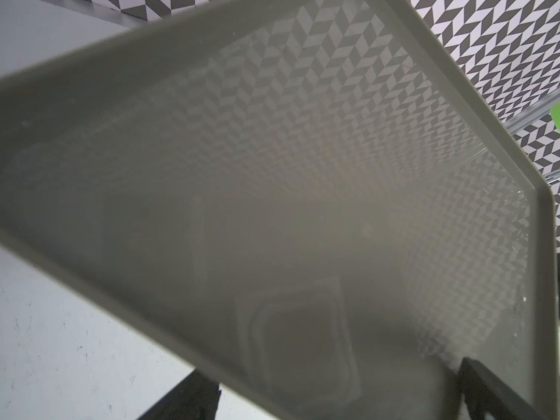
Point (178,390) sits 77 millimeters from the camera.
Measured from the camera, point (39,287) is 227 millimeters away.
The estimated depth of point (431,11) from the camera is 348 millimeters.
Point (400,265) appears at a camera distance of 98 millimeters.
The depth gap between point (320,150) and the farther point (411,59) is 35 millimeters.
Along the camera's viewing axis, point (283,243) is 85 millimeters out.
